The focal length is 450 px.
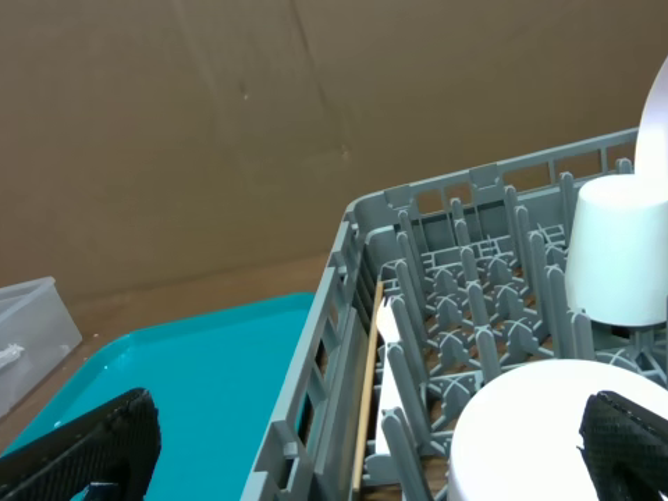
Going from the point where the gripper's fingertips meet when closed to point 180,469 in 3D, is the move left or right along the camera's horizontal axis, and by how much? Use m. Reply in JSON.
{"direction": "left", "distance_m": 0.130}

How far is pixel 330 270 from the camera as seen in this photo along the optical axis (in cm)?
36.7

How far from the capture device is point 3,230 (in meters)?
0.79

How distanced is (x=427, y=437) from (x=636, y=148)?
0.34m

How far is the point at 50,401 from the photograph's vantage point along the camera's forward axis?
1.672ft

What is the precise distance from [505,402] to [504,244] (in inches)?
12.11

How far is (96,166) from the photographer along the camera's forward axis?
0.69m

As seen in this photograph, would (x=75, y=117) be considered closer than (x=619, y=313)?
No

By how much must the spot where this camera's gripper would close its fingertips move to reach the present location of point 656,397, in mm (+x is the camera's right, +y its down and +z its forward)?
(125, 26, 79)

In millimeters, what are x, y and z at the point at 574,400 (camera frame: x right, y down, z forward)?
(104, 65, 187)

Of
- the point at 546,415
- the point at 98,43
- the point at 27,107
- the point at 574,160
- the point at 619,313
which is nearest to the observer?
the point at 546,415

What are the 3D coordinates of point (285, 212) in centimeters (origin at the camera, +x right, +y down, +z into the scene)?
(-6.8, -5.5, 65.7)

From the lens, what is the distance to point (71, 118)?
66.0cm

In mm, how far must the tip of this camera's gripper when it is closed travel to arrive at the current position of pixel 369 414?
248

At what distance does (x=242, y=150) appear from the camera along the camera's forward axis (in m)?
0.63

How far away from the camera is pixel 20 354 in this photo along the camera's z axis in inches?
22.37

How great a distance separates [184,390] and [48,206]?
0.46 metres

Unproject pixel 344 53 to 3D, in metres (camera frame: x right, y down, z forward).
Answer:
(0.013, -0.238, 0.543)

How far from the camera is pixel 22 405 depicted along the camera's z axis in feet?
1.81

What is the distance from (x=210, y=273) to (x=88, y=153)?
245 millimetres

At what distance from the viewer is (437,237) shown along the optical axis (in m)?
0.50

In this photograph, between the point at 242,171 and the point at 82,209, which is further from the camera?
the point at 82,209

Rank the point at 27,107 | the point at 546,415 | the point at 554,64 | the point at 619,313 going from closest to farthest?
the point at 546,415, the point at 619,313, the point at 554,64, the point at 27,107

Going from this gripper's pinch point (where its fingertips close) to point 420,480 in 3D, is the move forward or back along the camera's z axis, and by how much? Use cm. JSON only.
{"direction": "forward", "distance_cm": 14.2}

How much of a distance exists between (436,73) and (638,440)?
0.53 meters

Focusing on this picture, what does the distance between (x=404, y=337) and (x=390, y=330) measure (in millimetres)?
42

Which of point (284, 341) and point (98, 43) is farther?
point (98, 43)
